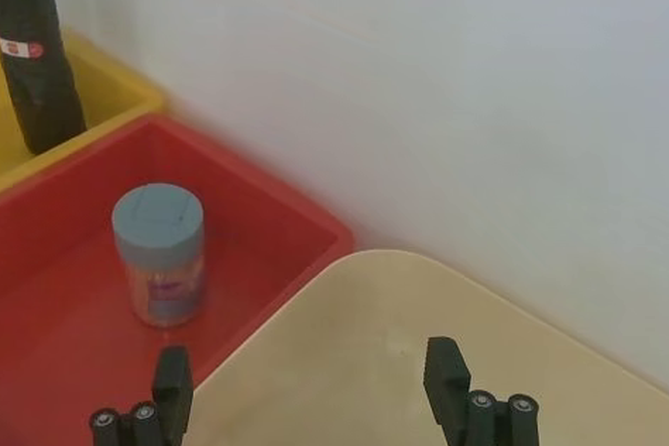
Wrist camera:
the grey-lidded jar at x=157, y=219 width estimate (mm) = 43
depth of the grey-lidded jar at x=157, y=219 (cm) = 29.8
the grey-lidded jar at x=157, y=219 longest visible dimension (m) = 0.087
